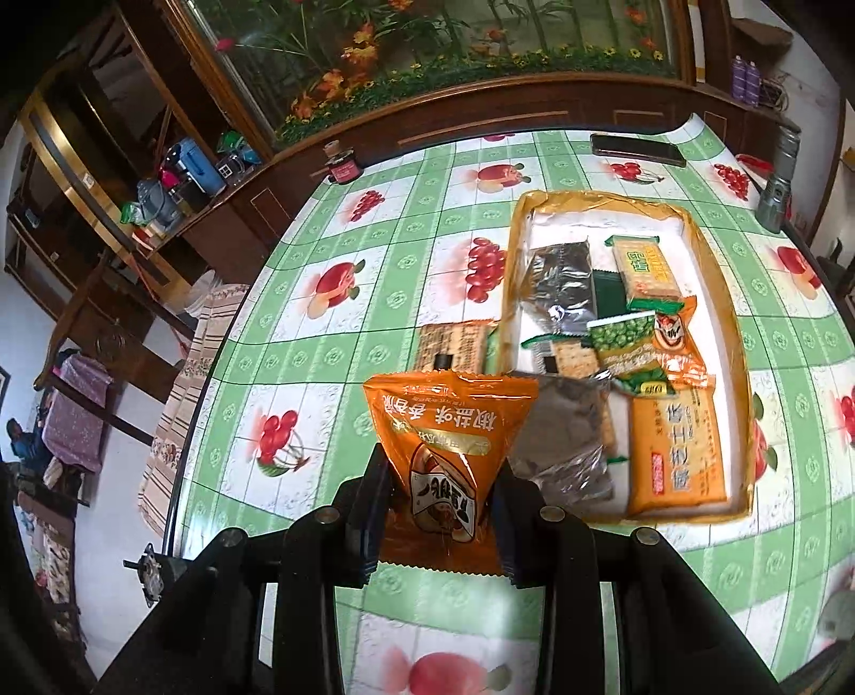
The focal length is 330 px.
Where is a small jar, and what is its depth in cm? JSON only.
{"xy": [342, 165], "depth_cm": 52.2}
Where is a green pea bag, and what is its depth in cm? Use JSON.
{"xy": [628, 339], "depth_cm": 19.9}
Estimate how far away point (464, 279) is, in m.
0.32
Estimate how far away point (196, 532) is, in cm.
26.3
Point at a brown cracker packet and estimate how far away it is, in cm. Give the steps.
Location: (455, 345)
Edges: (417, 343), (487, 347)
Apparent size = √((487 − 417)² + (347 − 343)²) = 70 px
True size ≈ 5.9 cm
Depth = focal length × true size / apparent size = 330 × 5.9 / 70 = 27.8 cm
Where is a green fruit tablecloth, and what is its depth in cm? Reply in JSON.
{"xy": [373, 278], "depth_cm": 36.4}
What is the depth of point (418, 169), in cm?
49.0
